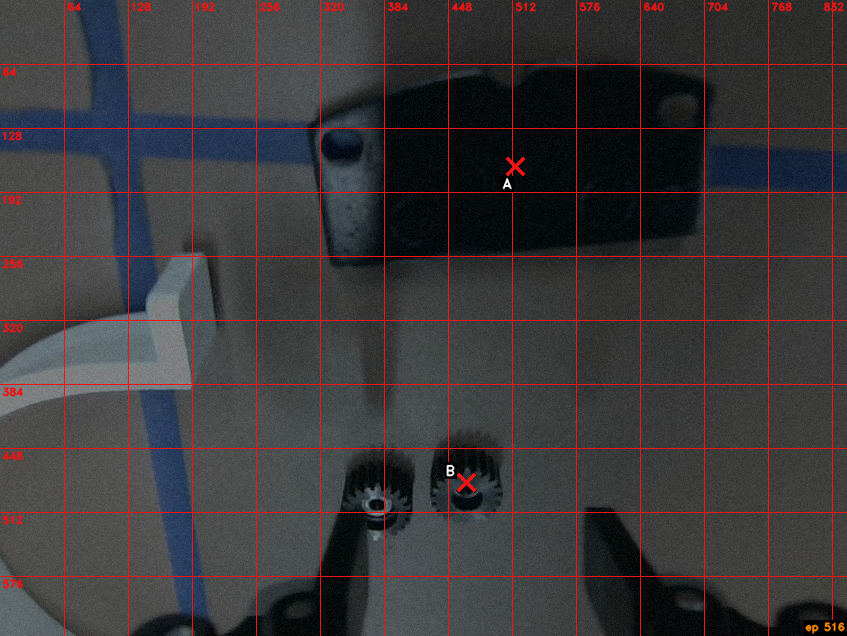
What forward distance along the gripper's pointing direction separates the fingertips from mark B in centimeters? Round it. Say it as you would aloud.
two centimetres
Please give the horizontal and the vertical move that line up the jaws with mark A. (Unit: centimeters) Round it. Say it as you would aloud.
right one centimetre, up nine centimetres
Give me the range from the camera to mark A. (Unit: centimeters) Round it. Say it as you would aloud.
fourteen centimetres
